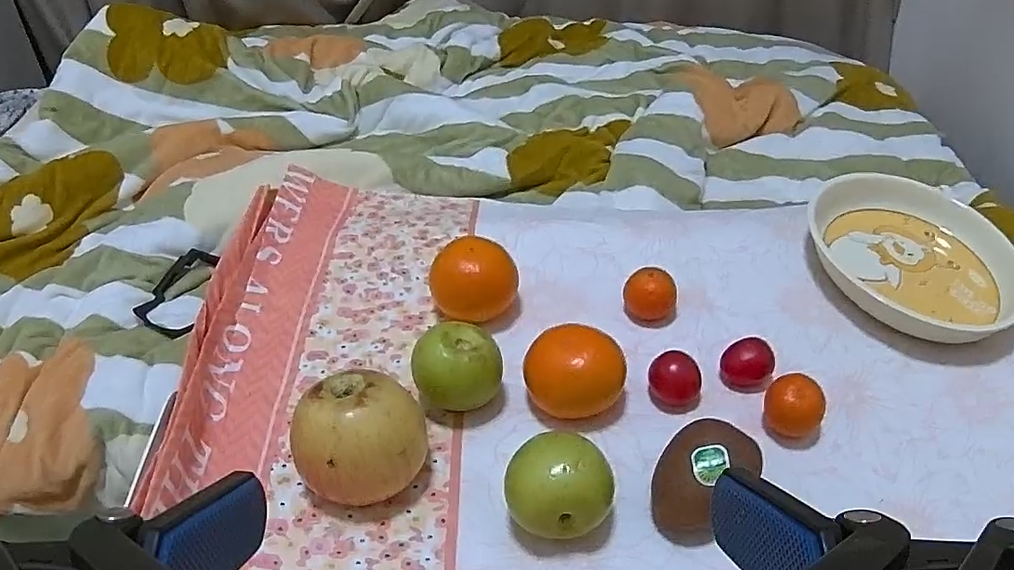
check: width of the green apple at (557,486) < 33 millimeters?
No.
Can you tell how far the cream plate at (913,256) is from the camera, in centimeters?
Approx. 50 centimeters.
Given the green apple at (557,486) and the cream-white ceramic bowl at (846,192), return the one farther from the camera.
The cream-white ceramic bowl.
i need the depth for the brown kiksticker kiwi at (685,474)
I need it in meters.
Approx. 0.33 meters.
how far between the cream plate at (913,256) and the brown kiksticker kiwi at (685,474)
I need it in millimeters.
Approx. 329 millimeters.
